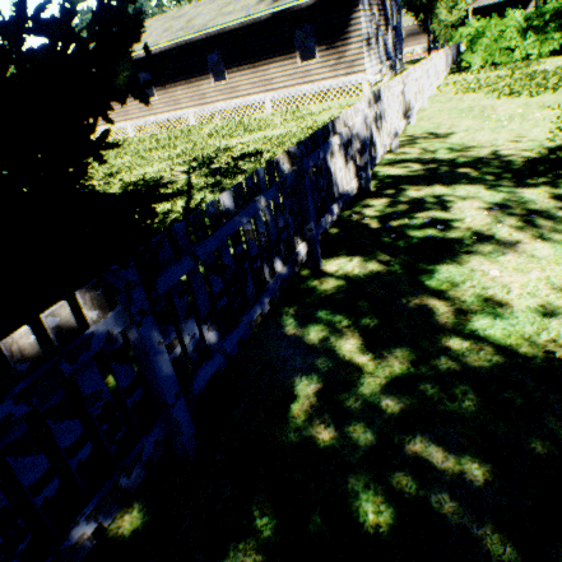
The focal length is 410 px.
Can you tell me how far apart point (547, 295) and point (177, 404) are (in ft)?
10.4

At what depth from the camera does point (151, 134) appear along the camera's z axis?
74.0ft

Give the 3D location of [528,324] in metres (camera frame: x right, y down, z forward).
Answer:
(1.91, 0.33, 3.41)

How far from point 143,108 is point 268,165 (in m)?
23.7

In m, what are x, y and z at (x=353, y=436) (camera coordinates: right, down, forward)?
(0.45, 0.99, 2.74)

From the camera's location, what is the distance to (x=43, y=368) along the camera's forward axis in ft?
5.80

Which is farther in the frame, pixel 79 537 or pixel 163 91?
pixel 163 91

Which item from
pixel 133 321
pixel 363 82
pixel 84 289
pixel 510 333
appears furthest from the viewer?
pixel 363 82

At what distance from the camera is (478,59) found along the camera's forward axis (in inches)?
704

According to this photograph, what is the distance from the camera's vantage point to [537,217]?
4.99 m

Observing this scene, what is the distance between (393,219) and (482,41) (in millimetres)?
16636

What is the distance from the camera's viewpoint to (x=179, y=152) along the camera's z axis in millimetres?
14919

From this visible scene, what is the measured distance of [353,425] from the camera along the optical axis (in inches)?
111

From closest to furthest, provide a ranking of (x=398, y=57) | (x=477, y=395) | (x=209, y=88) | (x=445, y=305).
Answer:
1. (x=477, y=395)
2. (x=445, y=305)
3. (x=209, y=88)
4. (x=398, y=57)

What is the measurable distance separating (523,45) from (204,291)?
20309 millimetres

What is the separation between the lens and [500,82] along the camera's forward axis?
46.3ft

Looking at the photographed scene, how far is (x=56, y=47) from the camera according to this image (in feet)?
8.64

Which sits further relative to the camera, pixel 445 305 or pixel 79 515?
pixel 445 305

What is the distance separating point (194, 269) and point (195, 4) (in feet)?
90.6

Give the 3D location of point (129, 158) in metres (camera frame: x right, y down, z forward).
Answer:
(-6.57, -5.28, 16.76)

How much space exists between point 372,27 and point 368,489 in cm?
2155

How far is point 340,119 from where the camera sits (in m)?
5.63

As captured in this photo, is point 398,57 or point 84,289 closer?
point 84,289
